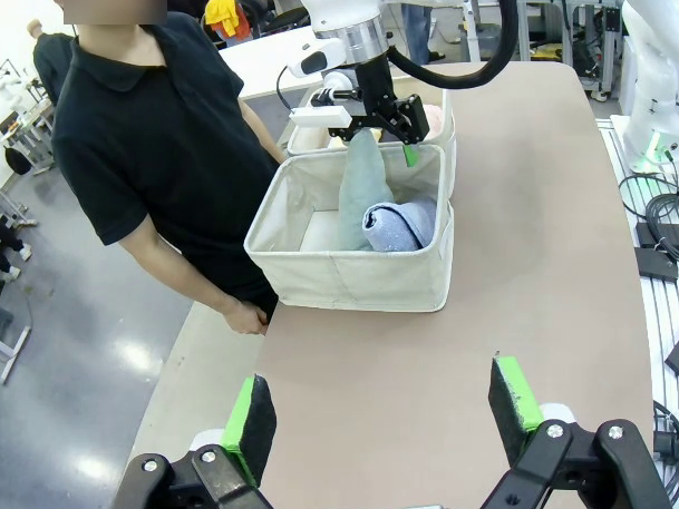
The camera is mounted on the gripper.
depth at the black shirt at [151, 134] = 60.2 centimeters.
measured depth of pixel [300, 461] = 50.2 centimeters.
pixel [536, 253] depth estimate = 59.3 centimeters.
closest to lens, pixel [77, 333] or pixel [194, 402] = Pixel [194, 402].
pixel [49, 236] distance to camera = 297.3 centimeters.
closer to viewer pixel [45, 446] vs pixel [533, 121] = Pixel [533, 121].
the black shirt at [151, 134] to pixel [536, 253] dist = 65.6 centimeters.
